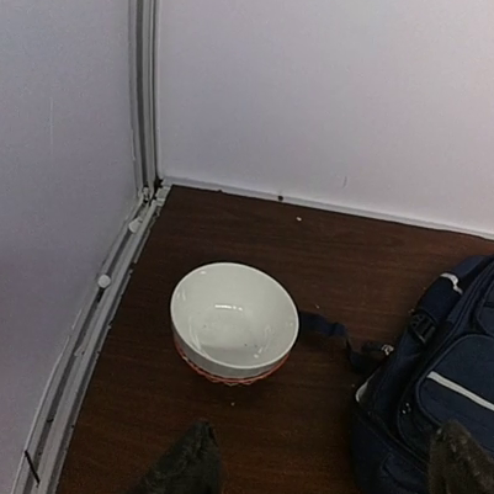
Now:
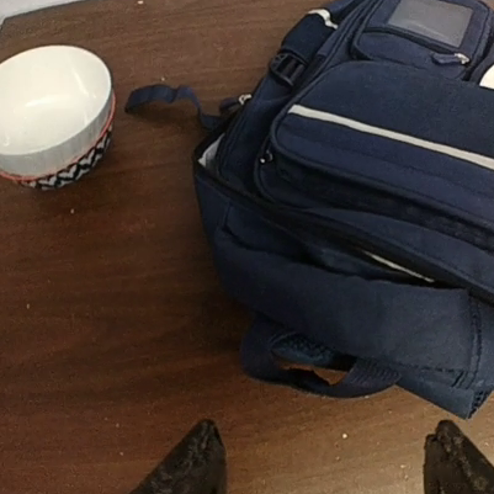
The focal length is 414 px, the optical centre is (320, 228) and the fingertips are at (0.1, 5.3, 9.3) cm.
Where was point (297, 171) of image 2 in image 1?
[428, 426]
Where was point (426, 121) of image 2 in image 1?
out of view
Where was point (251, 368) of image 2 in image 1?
out of view
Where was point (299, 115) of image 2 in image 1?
[436, 381]
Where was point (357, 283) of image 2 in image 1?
out of view
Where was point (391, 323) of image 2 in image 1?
out of view
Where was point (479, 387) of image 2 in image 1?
out of view
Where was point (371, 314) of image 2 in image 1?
out of view
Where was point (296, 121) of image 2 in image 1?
[433, 387]
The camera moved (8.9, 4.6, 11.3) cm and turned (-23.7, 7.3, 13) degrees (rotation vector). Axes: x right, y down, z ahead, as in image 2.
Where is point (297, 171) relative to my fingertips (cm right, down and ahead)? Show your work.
Match in image 1: (428, 426)
Lens distortion: too large to triangulate
Depth by eye ≈ 26.6 cm
Right of the camera = (x - centre x) * depth / focal length = (297 - 320) * 26.6 / 414 = -1.5 cm
Down from the camera = (y - centre y) * depth / focal length = (171 - 228) * 26.6 / 414 = -3.7 cm
From the fingertips = (right, down, depth) - fingertips = (-1.5, -3.7, 26.6) - (0.1, 5.3, 9.3) = (-1.6, -9.0, 17.3) cm
Between the fingers? no
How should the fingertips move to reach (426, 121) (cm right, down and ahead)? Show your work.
Match in image 1: out of view, so can't triangulate
Depth by eye ≈ 28.5 cm
Right of the camera ≈ 7.6 cm
Down from the camera ≈ -7.7 cm
From the fingertips = (right, down, depth) - fingertips = (7.6, -7.7, 28.5) - (0.1, 5.3, 9.3) = (7.5, -13.0, 19.2) cm
Between the fingers? no
